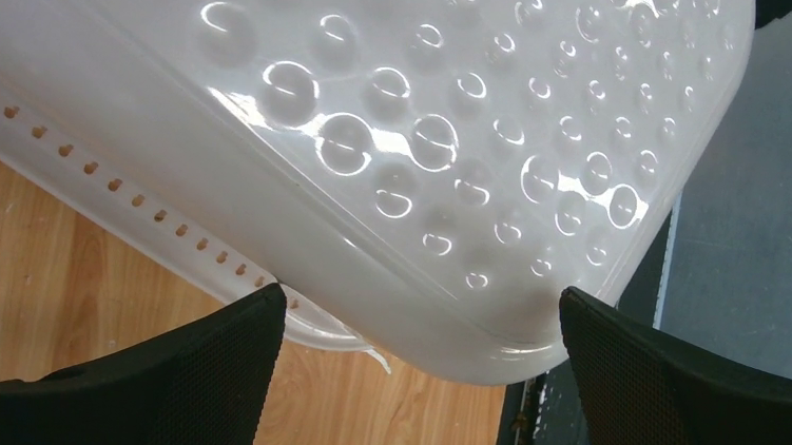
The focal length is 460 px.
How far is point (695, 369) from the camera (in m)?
0.080
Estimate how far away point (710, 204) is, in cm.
43.6
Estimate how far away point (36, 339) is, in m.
0.205
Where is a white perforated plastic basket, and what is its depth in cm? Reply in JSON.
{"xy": [412, 143], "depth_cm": 12.8}
